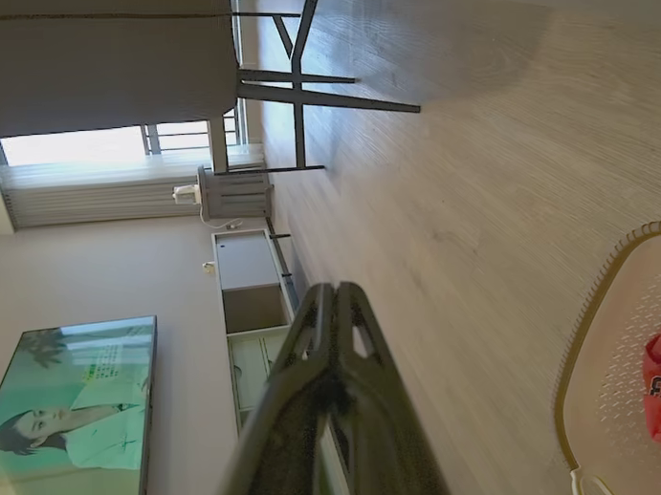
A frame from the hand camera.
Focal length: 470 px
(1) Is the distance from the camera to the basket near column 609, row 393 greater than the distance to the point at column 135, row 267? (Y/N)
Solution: N.
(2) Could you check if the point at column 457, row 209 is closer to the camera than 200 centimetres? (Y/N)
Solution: Y.
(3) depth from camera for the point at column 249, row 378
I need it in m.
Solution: Depth: 2.061 metres.
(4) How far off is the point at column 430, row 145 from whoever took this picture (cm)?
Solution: Depth: 104.6 centimetres.
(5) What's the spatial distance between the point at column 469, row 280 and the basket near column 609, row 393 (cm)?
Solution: About 48.8 centimetres.
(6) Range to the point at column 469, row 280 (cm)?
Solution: Maybe 96.0 centimetres.
